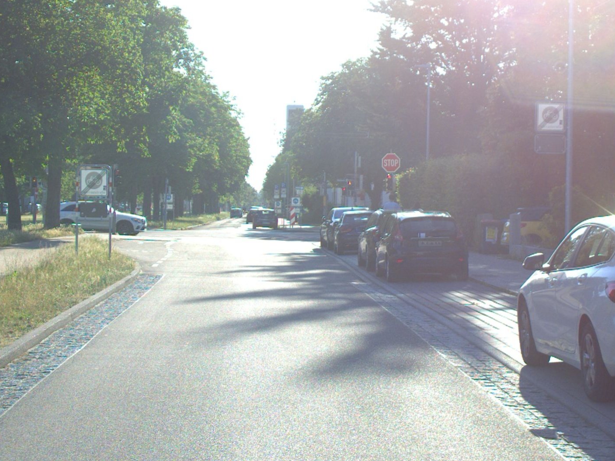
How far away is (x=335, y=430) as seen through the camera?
9947 mm

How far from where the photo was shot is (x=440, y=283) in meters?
29.3

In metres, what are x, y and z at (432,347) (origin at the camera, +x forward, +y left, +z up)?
(16.14, -1.35, -1.25)

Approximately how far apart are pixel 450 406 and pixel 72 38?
31.1m

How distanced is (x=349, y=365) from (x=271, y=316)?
5984 mm

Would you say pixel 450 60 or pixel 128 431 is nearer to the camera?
pixel 128 431

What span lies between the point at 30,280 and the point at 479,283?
10.1m

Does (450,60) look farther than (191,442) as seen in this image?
Yes

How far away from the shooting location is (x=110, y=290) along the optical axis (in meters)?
23.1

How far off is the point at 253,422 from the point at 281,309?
1080 centimetres

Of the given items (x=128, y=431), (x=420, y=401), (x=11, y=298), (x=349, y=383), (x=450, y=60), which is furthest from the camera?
(x=450, y=60)

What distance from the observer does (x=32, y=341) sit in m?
15.2

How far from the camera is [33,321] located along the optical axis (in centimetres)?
1731

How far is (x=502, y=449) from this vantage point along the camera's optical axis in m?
9.51

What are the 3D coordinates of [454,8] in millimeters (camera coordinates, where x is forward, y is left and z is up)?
(65405, -6425, 9613)

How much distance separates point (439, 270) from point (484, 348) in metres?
14.9

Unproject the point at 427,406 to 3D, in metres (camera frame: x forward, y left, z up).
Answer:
(11.19, -0.89, -1.30)

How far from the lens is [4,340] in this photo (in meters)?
15.1

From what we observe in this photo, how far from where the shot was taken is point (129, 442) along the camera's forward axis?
947 centimetres

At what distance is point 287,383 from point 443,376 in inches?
61.5

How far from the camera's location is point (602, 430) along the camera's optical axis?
10.5 meters

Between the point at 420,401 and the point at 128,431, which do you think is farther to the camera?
the point at 420,401

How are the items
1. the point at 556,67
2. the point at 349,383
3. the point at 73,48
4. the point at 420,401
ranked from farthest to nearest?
the point at 556,67, the point at 73,48, the point at 349,383, the point at 420,401
